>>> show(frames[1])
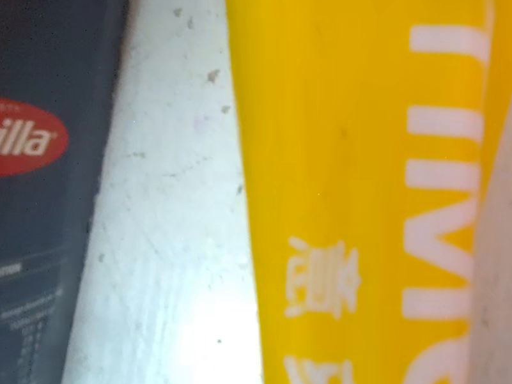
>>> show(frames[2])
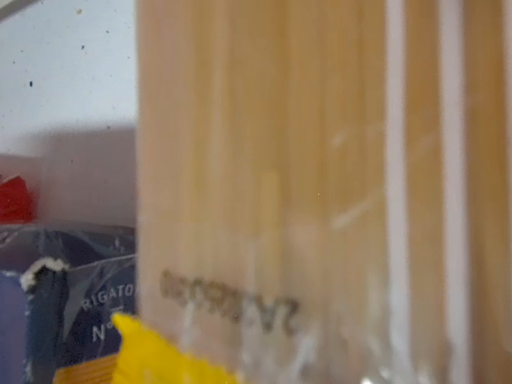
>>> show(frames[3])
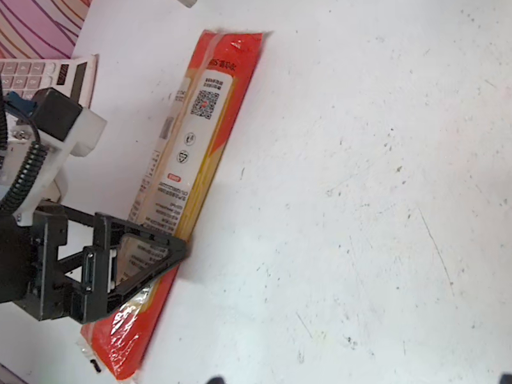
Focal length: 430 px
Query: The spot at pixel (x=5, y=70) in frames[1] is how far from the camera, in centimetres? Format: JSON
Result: {"answer_cm": 10.4}
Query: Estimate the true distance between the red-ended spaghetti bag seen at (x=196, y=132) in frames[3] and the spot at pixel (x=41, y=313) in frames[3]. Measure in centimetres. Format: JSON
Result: {"answer_cm": 16.0}
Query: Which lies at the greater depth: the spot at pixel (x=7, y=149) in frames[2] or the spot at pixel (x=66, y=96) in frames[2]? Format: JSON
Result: {"answer": "spot at pixel (x=7, y=149) in frames[2]"}
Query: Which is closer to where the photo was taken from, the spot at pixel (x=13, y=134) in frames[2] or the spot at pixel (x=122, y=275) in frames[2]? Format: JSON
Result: {"answer": "spot at pixel (x=122, y=275) in frames[2]"}
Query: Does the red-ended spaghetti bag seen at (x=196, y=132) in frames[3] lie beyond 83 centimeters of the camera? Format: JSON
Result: {"answer": false}
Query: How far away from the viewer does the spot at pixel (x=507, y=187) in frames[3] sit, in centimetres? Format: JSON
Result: {"answer_cm": 21.2}
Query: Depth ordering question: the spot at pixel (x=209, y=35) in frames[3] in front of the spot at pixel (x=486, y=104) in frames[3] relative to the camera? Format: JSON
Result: {"answer": false}
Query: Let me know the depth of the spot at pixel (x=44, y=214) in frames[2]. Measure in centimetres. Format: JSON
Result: {"answer_cm": 27.7}
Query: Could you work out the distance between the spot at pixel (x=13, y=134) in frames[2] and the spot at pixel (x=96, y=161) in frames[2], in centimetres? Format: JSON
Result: {"answer_cm": 8.7}
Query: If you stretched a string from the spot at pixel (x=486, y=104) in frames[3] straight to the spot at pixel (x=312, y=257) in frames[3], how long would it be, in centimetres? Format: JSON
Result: {"answer_cm": 14.8}
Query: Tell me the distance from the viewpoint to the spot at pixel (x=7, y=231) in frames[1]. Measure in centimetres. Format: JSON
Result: {"answer_cm": 11.5}
